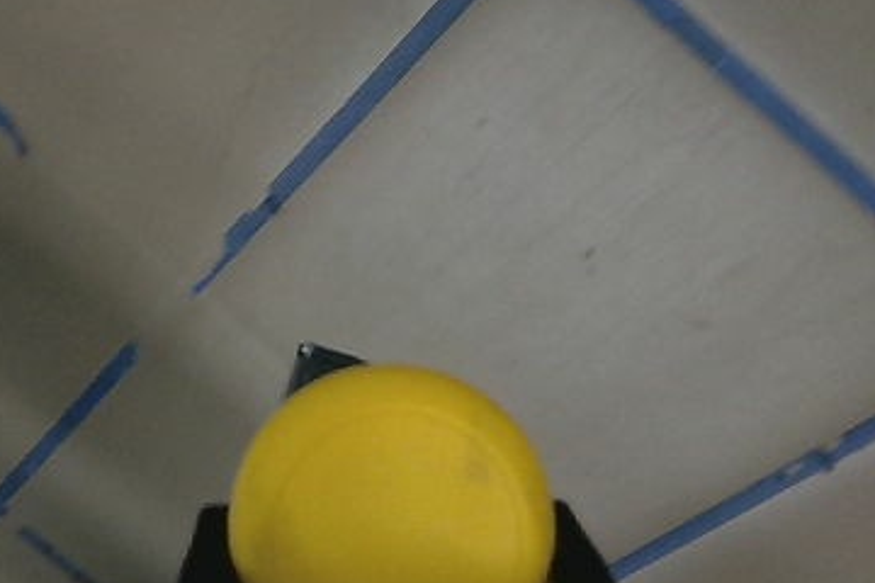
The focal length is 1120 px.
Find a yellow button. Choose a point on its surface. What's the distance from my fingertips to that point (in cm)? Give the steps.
Where the fingertips would meet: at (384, 580), depth ≈ 16.0 cm
Yellow button: at (387, 504), depth ≈ 14.5 cm
Forward = object depth - fingertip depth = 14.5 - 16.0 = -1.5 cm
Right of the fingertips ≈ -0.1 cm
Down from the fingertips ≈ -1.5 cm
Distance = √(forward² + right² + down²) = √((-1.5)² + (-0.1)² + (-1.5)²) = 2.1 cm
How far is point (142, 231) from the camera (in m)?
0.531
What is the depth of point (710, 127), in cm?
41.5
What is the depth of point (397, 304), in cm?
50.1
